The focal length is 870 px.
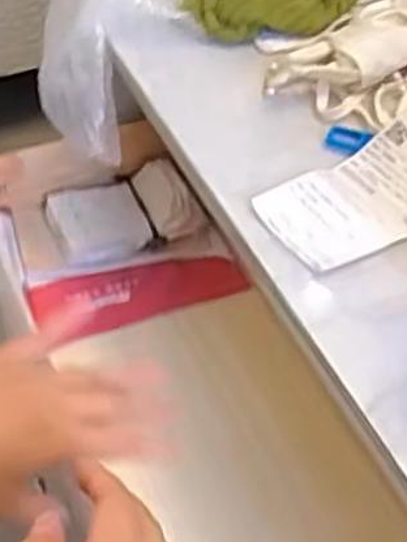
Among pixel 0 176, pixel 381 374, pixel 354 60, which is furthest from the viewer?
pixel 0 176

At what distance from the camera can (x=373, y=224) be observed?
22.77 inches

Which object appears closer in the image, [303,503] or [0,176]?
[303,503]

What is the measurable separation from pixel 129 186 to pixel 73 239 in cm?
8.4

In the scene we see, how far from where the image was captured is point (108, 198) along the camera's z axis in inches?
33.36

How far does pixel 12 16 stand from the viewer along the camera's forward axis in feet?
4.00

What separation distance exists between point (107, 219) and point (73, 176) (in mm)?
54

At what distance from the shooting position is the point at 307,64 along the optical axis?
66.2cm

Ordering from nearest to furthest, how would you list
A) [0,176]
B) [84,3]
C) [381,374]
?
[381,374], [84,3], [0,176]

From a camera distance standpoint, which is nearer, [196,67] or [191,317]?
[196,67]

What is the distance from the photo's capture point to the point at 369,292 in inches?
21.28

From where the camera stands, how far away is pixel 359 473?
2.323 ft

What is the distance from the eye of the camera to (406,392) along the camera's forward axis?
0.49 m

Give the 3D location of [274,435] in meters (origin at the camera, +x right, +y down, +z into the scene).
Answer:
(0.058, 0.134, 0.735)

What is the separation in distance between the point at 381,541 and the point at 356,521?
2.3cm

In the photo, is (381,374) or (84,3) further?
(84,3)

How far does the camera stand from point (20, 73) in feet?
4.27

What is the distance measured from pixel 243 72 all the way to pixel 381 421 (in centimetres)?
32.9

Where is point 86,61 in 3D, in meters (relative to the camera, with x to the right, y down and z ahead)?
(-0.097, -0.173, 0.707)

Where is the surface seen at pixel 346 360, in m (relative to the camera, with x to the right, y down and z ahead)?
(0.080, 0.050, 0.506)

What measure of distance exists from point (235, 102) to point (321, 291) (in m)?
0.21

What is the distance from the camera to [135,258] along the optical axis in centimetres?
81.9

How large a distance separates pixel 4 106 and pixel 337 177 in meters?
0.86
